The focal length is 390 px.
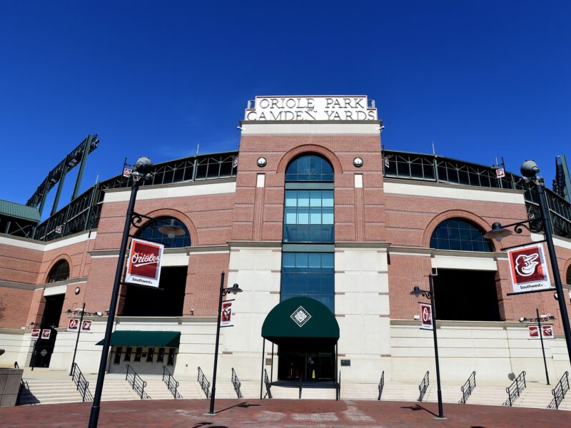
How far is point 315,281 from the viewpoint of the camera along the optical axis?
28915 mm

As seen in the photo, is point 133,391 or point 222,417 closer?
point 222,417

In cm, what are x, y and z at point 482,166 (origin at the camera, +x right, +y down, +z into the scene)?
(1996, -483, 3798)

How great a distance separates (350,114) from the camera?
34.4 m

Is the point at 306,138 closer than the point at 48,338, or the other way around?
the point at 306,138

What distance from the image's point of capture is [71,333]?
113 feet

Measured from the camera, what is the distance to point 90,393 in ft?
73.0

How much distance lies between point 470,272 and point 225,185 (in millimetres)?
23341

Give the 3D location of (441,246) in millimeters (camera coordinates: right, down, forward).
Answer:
(13320, 2755, 32184)

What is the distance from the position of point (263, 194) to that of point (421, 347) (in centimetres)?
1698

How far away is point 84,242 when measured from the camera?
40.9 metres

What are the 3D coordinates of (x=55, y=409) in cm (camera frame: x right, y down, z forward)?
(-996, 848, 1758)

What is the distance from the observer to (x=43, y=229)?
58404mm

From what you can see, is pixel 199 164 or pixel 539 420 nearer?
pixel 539 420

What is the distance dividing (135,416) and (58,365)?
23.2m

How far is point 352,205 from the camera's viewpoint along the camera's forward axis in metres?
30.8

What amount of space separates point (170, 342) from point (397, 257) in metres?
18.7

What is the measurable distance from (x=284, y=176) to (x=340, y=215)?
5787mm

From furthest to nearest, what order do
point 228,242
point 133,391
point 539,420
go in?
point 228,242, point 133,391, point 539,420

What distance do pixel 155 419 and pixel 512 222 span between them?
3139cm

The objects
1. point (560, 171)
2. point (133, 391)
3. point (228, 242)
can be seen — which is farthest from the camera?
point (560, 171)

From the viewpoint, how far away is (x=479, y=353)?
28517 millimetres

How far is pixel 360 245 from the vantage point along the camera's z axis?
95.5 feet
